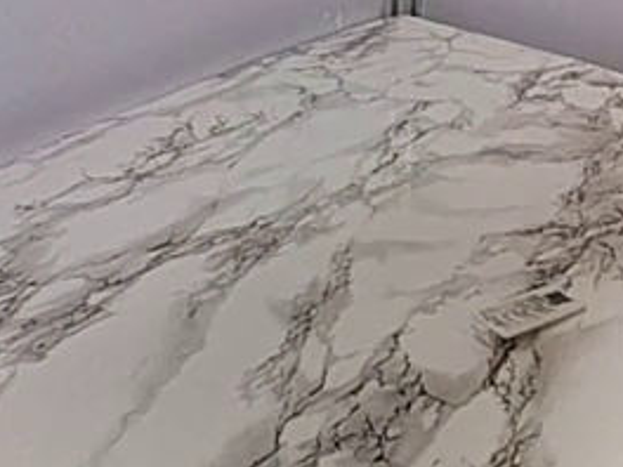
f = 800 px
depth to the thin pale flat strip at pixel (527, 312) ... 361mm
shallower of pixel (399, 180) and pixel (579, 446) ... Pixel (579, 446)
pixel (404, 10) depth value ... 845mm
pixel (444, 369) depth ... 339mm
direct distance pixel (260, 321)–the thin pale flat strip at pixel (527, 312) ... 126mm
